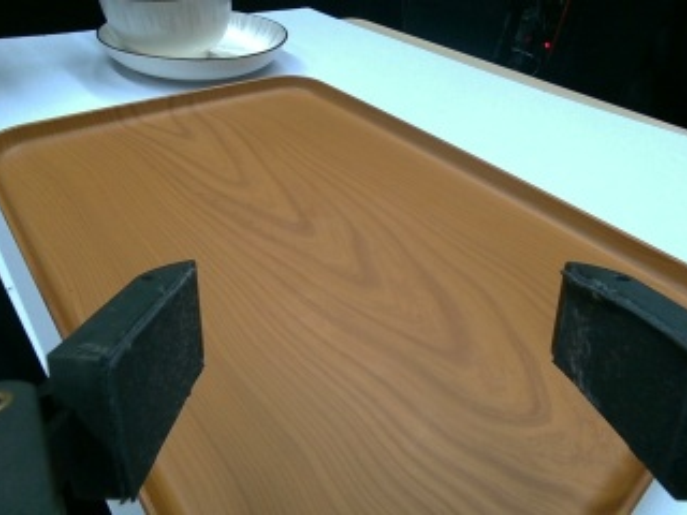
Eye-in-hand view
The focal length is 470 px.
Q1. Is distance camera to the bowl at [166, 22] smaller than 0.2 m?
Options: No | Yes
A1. No

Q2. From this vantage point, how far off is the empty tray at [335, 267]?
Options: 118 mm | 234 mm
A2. 234 mm

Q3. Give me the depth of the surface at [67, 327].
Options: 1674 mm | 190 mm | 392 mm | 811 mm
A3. 190 mm

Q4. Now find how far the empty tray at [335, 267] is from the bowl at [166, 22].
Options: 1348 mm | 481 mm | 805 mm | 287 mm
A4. 287 mm

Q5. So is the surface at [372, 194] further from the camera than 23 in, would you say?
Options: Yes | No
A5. No

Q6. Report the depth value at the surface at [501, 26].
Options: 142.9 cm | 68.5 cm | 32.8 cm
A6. 142.9 cm

